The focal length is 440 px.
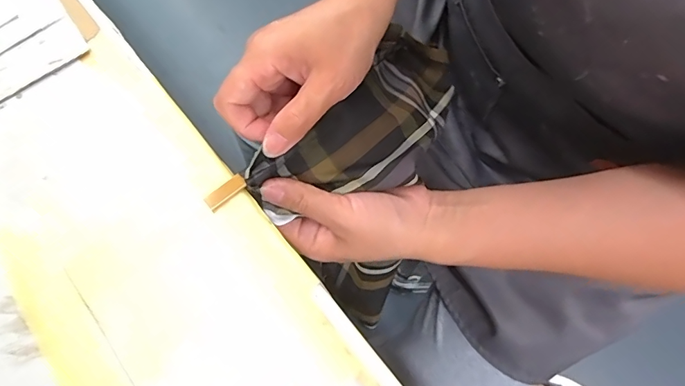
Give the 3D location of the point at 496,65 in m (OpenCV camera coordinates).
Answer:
(0.131, -0.109, 0.378)

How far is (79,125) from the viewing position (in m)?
0.287

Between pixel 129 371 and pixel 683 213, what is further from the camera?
pixel 683 213

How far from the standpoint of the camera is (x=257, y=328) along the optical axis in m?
0.237

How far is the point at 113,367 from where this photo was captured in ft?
0.740

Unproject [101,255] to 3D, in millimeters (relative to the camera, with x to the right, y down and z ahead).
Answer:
(-140, 36, 253)

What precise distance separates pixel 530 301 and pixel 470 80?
214 millimetres

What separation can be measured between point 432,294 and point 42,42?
0.423m

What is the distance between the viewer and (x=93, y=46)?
1.000 ft

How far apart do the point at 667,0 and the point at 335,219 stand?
0.193 metres

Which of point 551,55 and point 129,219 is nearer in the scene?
point 129,219

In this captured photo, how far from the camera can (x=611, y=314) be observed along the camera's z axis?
412 millimetres

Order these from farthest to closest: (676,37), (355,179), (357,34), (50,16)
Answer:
(50,16) → (355,179) → (357,34) → (676,37)

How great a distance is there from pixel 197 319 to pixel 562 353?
0.352 meters

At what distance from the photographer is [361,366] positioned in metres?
0.229

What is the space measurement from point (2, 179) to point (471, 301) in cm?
40.2

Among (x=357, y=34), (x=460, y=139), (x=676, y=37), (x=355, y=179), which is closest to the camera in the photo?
(x=676, y=37)

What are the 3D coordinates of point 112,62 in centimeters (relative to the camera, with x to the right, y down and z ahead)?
(-16.2, -9.2, 30.3)

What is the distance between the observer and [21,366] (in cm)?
22.9

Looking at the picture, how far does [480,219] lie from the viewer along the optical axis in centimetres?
29.5

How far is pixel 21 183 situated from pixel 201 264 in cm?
13.0

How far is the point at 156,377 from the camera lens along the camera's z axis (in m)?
0.226

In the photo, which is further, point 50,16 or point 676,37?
point 50,16
